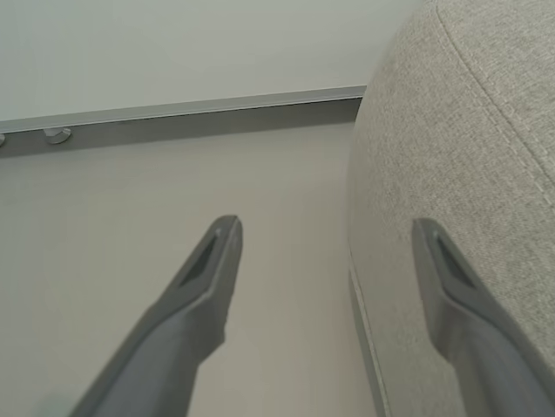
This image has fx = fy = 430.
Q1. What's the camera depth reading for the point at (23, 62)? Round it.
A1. 54 centimetres

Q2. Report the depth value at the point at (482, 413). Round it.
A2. 7 centimetres

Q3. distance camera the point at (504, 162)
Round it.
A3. 16 centimetres

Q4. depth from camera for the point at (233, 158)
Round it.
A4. 64 centimetres

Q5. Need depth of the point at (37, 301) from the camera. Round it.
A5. 52 centimetres

